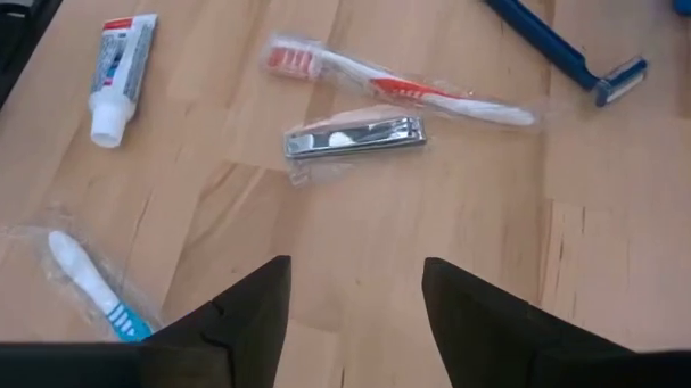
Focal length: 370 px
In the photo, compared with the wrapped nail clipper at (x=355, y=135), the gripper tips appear lower.
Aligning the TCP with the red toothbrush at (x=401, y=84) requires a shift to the right.
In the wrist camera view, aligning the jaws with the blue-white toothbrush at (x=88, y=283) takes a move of 13.3 centimetres to the left and 4.6 centimetres down.
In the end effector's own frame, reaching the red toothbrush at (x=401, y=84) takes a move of 3.2 centimetres to the right, 4.7 centimetres up and 13.3 centimetres forward.
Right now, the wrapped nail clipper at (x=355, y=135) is 11.1 centimetres from the gripper tips.
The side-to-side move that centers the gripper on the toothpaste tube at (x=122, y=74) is 13.5 centimetres to the left.
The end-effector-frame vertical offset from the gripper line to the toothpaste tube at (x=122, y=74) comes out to 5.3 centimetres up.
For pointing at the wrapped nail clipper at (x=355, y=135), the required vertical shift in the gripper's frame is up.
